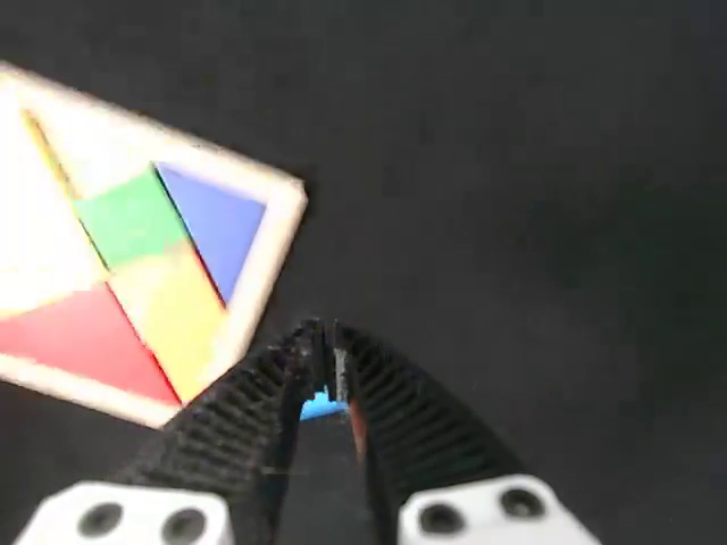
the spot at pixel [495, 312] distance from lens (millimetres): 224
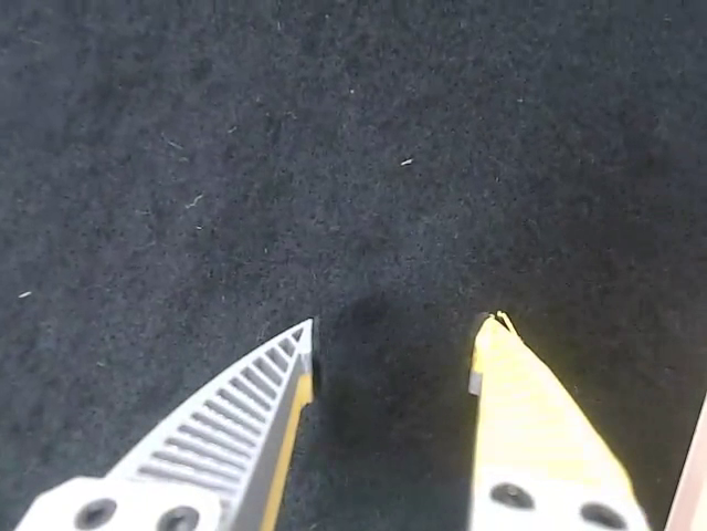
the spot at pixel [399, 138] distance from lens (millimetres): 150
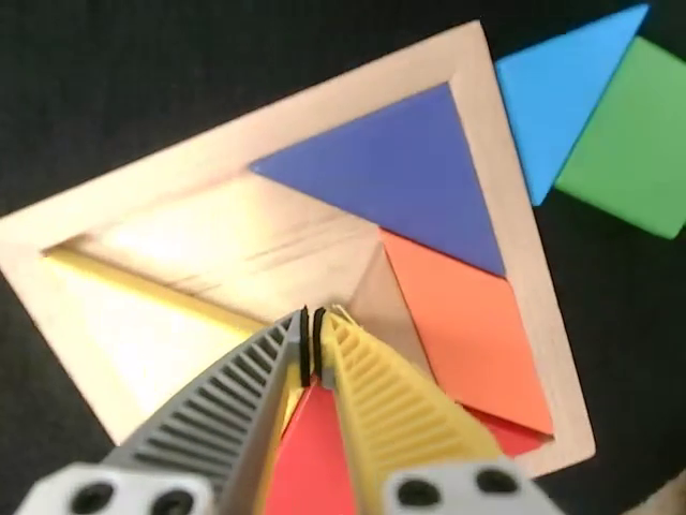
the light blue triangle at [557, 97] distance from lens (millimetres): 108
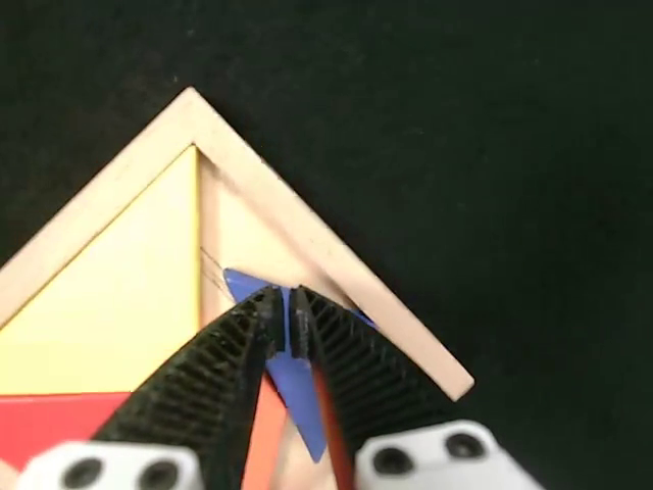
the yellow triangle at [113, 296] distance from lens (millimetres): 130
